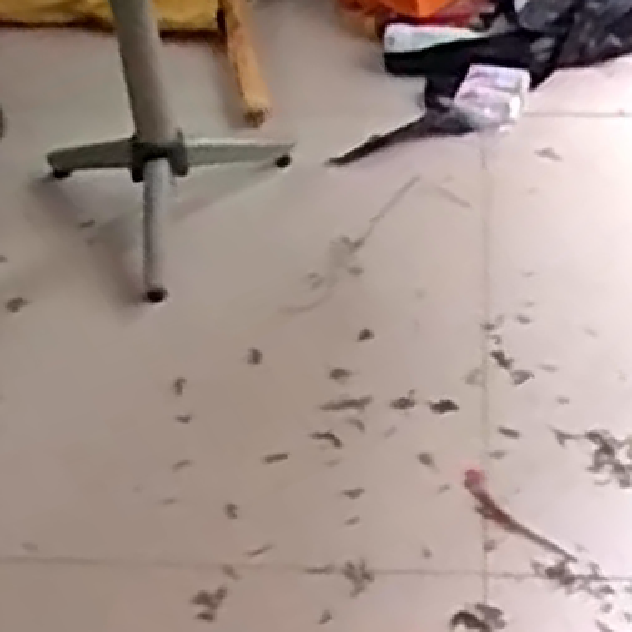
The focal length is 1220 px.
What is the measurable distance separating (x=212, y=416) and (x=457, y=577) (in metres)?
0.348

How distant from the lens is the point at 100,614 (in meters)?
1.202

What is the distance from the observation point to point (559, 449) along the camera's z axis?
4.392 ft

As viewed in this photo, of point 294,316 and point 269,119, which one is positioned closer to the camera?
point 294,316

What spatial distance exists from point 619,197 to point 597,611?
2.093 ft

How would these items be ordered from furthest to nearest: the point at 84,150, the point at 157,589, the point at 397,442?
the point at 84,150, the point at 397,442, the point at 157,589

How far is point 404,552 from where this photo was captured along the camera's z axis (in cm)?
124.9

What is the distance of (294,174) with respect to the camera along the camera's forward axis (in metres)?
1.686

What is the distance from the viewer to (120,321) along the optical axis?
1515mm

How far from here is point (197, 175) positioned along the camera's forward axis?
1.616m

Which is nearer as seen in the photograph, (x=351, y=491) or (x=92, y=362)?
(x=351, y=491)

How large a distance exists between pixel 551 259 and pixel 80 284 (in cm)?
59.6

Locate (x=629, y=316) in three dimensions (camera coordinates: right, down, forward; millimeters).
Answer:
(384, 0, 1475)

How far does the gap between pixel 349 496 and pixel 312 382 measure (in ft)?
0.535

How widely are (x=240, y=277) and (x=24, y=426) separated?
32.1 cm

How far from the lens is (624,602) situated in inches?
46.62

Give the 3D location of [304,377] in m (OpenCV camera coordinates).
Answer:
(-0.013, 0.072, 1.417)

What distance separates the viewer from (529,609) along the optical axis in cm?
119.7

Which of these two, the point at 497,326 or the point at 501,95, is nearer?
the point at 497,326

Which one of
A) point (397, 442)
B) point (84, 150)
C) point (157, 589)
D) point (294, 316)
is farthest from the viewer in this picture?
point (84, 150)

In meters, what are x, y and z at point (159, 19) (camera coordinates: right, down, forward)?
(-0.238, -0.453, 1.911)

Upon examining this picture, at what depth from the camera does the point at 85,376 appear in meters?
1.468

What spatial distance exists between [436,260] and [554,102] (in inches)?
14.94
